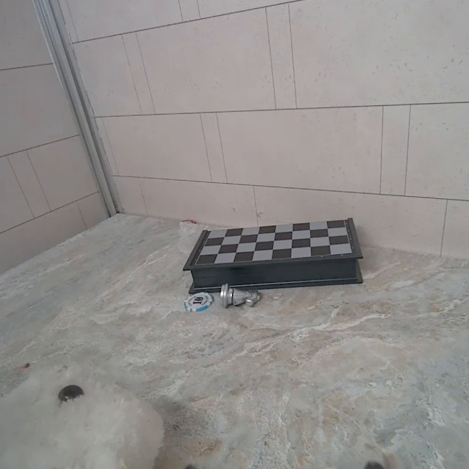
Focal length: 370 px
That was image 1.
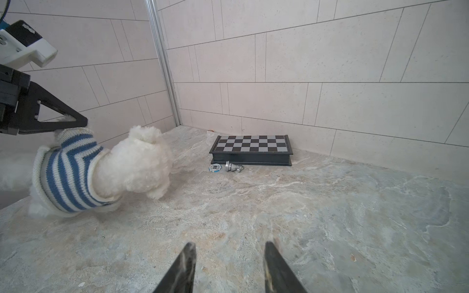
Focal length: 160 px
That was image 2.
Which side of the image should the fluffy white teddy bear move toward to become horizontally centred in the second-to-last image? Right.
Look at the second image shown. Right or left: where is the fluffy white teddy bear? Left.
